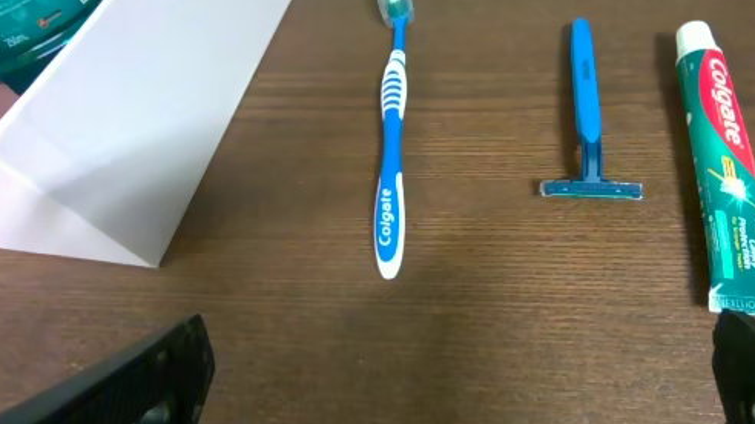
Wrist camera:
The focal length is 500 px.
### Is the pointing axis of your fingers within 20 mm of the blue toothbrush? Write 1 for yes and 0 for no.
0

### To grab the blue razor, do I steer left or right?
Right.

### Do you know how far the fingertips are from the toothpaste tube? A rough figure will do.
Around 163 mm.

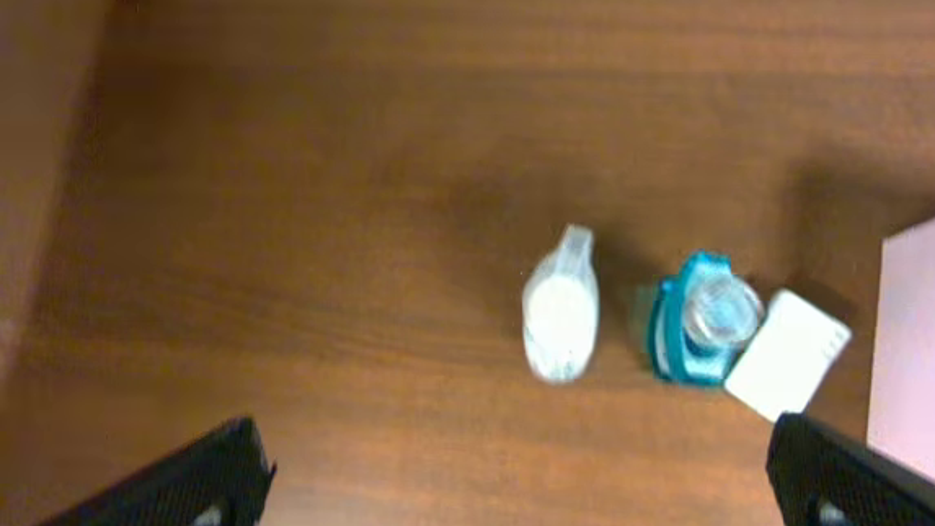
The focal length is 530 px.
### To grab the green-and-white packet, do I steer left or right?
Right.

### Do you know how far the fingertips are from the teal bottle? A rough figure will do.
Around 183 mm.

